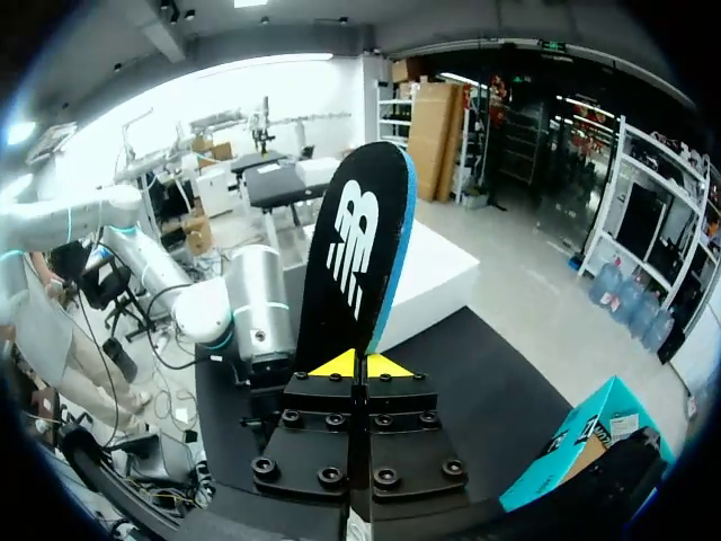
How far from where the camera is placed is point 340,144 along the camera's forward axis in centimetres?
450.3

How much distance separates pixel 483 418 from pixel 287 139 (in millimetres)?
4469

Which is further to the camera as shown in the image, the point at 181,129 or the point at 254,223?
the point at 254,223

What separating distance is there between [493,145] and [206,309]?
12.688ft

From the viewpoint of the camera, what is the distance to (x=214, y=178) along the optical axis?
288.9 centimetres

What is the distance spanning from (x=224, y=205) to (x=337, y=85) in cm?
320.2

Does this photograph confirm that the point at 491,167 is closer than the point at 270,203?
No

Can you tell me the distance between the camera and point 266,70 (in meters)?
3.042

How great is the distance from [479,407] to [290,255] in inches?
72.39

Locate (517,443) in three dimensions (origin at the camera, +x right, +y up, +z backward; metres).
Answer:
(0.292, -0.335, -0.282)

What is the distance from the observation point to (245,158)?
279.6cm

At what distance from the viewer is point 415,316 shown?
18.62 inches

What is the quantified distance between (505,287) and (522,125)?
13.357 feet

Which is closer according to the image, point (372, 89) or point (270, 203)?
point (270, 203)

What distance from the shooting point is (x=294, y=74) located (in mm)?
3323

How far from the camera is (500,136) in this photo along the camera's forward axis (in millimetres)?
2835

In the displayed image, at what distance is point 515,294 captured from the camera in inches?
66.27

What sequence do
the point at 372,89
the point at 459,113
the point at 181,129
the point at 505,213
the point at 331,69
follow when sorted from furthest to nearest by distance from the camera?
the point at 372,89 > the point at 331,69 > the point at 505,213 > the point at 459,113 > the point at 181,129

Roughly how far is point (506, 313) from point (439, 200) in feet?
7.152

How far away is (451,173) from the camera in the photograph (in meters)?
3.044

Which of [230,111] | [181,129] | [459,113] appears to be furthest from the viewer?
[459,113]

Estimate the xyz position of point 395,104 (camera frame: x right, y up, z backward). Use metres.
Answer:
(0.677, 3.297, -4.038)

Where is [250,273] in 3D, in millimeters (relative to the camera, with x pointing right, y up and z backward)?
(-183, -12, -360)
